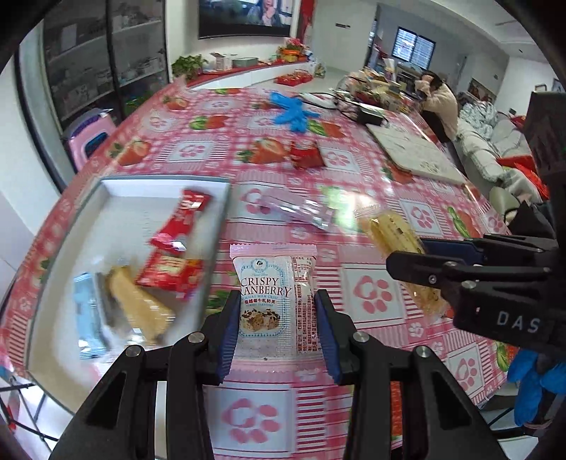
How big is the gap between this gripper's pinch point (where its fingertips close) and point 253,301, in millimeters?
17

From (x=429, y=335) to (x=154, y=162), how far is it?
18.26 inches

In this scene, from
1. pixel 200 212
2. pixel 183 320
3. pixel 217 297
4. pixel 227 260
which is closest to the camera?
pixel 183 320

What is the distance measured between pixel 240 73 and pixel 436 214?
7.700ft

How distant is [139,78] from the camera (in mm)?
974

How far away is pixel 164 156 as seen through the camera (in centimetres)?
31.8

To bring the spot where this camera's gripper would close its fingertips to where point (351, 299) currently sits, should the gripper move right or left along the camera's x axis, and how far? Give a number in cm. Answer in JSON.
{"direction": "right", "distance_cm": 7.5}

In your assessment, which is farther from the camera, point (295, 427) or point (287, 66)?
point (287, 66)

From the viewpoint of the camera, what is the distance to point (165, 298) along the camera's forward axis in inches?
7.24

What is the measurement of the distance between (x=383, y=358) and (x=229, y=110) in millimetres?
542

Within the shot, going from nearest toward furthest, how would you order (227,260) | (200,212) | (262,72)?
(227,260)
(200,212)
(262,72)

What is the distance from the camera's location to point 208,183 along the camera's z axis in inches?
9.66

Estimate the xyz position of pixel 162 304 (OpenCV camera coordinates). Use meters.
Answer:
(-0.101, 0.055, 0.166)

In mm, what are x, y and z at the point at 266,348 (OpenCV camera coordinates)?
(-6, 58, 108)

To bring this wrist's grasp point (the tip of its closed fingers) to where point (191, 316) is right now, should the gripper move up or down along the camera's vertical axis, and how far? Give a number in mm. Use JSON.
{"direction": "down", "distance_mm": 33}

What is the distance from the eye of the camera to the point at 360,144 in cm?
39.7

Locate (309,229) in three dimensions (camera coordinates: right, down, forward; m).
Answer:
(0.037, -0.015, 0.253)

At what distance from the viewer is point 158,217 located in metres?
0.24

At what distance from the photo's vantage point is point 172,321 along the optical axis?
0.17 m

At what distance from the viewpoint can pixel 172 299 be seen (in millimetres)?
184

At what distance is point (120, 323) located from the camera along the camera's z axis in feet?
0.53

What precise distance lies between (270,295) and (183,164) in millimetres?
281

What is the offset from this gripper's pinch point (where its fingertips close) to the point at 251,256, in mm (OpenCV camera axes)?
(-17, -25, 8)

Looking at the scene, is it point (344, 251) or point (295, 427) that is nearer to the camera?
point (295, 427)

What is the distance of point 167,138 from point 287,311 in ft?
1.34

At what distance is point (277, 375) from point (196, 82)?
82.66 inches

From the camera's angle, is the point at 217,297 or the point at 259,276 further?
the point at 217,297
